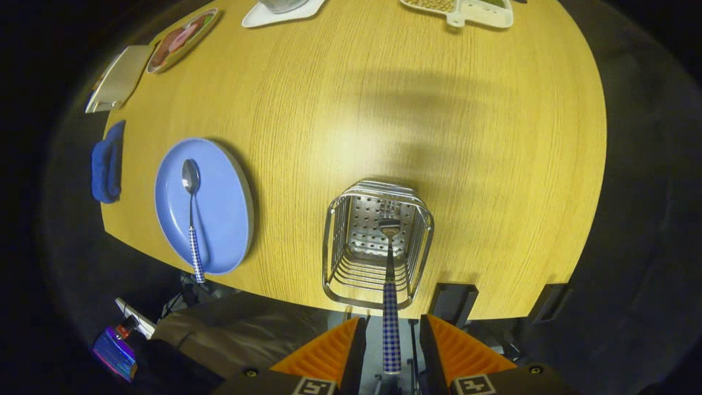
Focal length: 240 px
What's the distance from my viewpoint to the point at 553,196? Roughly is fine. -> 22 cm.
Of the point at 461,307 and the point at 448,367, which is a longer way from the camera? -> The point at 461,307.
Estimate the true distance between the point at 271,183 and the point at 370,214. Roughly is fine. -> 13 cm.
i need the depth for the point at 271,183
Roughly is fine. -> 29 cm.
